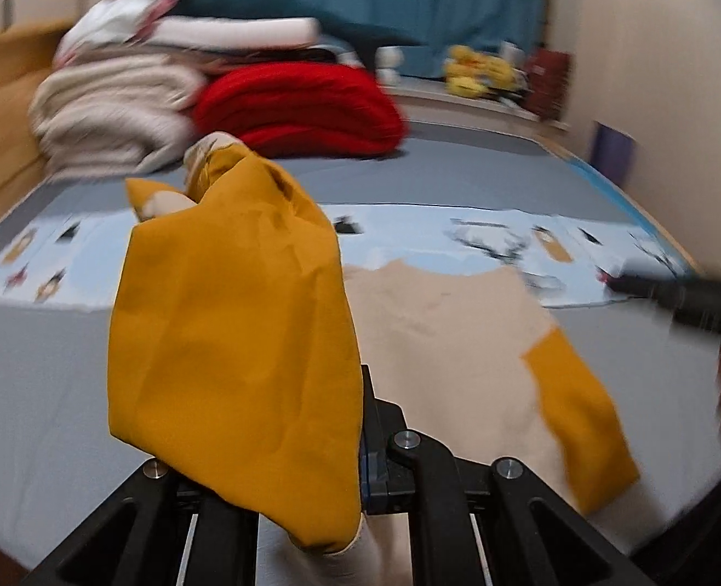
From pixel <421, 542>, how far is pixel <273, 393>? Report lengths in cm. A rough figure will do. Reply in plain English.
=> Estimated: 5 centimetres.
Could you estimate how far pixel <532, 28> is from the camera? Report lengths in cm. A rough figure will do. Reply in plain English.
=> The depth is 143 centimetres.
What's the distance from my viewpoint to pixel <151, 390>? Report lengths in cm. A rough figure will do. Reply in plain English.
=> Roughly 7 centimetres from the viewpoint.
